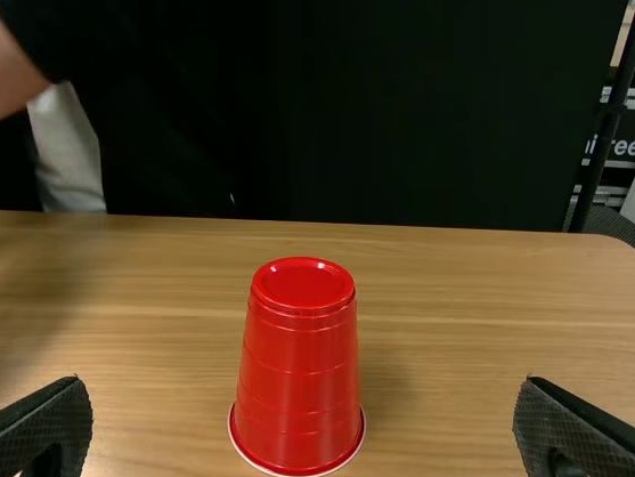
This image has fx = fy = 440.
The spot at (x=439, y=272) and the spot at (x=571, y=373): distance in cm?
~18.2 cm
Give me the depth of the spot at (x=439, y=272). I need it in cm.
~52.8 cm
From the camera's point of view, is the spot at (x=528, y=288) more than 31 cm away? Reply YES or NO.
YES
Between the spot at (x=571, y=373) and the spot at (x=495, y=276), how much farther out is the latter in cm?
~14.6 cm
What is the distance between the spot at (x=169, y=445) and the spot at (x=275, y=466), measured point to point in cm?
~7.3 cm
